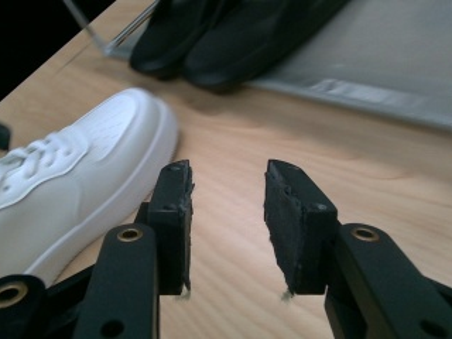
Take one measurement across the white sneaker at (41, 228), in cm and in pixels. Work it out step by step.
Actual span ~ 10.2 cm
Edge pixels: (6, 156), (61, 270)
Span in the image = sqrt((61 - 6)**2 + (270 - 156)**2) = 127 px
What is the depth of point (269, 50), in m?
0.277
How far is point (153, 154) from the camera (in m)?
0.263
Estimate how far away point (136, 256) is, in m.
0.063
